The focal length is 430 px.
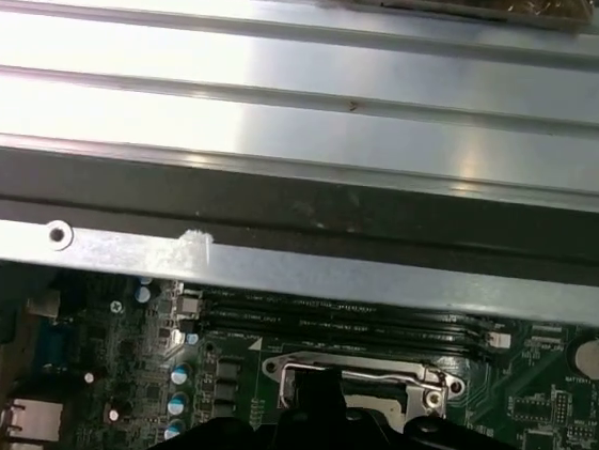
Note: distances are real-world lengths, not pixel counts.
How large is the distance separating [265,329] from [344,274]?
0.155 metres

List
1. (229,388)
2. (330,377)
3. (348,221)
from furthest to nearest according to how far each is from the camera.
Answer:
(229,388) > (330,377) > (348,221)

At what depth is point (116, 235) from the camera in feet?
0.224

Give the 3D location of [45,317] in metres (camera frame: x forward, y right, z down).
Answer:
(0.203, -0.124, 0.045)

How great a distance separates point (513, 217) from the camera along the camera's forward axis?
0.067 m

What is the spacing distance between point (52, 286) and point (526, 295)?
7.62 inches

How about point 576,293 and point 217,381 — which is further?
point 217,381

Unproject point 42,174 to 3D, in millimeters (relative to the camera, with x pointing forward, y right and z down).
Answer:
(67, -42, -8)

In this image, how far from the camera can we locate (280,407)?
0.691 feet

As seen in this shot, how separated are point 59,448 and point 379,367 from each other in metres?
0.159

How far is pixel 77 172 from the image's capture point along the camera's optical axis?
6.7 cm

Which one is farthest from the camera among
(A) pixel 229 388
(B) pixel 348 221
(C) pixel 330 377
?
(A) pixel 229 388

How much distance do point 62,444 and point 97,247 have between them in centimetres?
18.3

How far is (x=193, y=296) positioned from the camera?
0.201 meters

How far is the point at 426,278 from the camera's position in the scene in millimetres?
68

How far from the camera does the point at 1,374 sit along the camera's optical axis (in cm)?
17.9

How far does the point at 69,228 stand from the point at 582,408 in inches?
9.88

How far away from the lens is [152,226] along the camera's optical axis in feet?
0.224

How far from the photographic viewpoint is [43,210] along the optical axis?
6.8 centimetres

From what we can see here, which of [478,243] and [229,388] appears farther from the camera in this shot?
[229,388]

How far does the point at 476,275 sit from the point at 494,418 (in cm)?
18.5

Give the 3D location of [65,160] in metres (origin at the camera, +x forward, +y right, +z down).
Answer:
(0.067, -0.038, -0.010)

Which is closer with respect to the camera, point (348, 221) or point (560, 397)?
point (348, 221)
